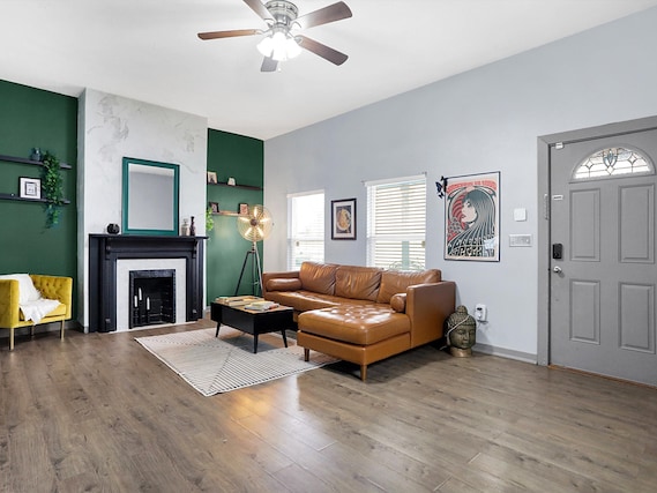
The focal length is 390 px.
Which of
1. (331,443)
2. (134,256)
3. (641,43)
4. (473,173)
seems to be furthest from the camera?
(134,256)

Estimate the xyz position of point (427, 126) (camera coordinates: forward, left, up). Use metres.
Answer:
(4.72, -1.19, 1.44)

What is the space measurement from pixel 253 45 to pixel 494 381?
12.4ft

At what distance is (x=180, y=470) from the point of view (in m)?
1.98

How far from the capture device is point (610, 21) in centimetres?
340

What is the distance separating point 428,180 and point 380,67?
1.39 meters

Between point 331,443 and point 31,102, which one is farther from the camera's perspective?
point 31,102

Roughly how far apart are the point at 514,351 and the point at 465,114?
2581 millimetres

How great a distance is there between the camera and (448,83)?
4.52 metres

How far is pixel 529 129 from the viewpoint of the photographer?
3.90 meters

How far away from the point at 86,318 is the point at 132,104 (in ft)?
9.36

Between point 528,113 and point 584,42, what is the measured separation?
2.33 ft

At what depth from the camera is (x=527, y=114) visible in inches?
154

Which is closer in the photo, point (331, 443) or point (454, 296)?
point (331, 443)

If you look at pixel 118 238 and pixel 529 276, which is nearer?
pixel 529 276

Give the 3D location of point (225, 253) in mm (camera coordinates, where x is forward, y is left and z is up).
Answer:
(6698, 1770, -120)

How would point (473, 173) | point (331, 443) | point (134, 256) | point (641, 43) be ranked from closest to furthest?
point (331, 443), point (641, 43), point (473, 173), point (134, 256)

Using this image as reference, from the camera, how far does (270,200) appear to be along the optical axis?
707 cm

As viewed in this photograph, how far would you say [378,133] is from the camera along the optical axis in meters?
5.28

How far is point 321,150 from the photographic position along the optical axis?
6.11 m

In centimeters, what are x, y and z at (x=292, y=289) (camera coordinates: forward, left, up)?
(562, 52, -61)

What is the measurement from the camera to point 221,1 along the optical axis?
10.1ft

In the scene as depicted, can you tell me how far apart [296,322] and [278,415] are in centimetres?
229
